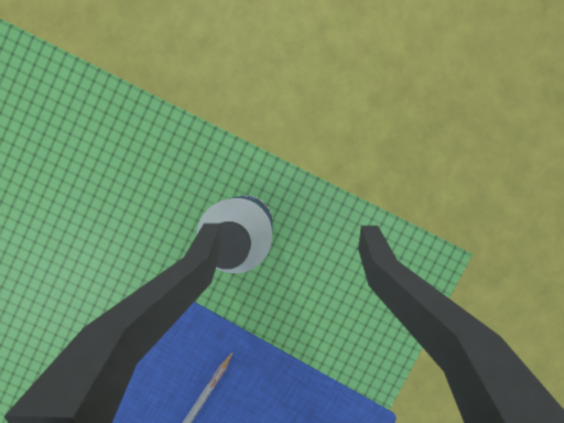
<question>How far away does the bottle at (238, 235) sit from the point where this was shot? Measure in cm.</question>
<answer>21.9</answer>
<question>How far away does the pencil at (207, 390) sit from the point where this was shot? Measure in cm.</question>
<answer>36.5</answer>
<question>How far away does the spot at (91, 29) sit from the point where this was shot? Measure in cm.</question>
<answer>100.8</answer>
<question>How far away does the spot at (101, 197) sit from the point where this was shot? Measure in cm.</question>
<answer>35.6</answer>
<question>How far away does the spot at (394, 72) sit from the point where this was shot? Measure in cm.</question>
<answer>103.6</answer>
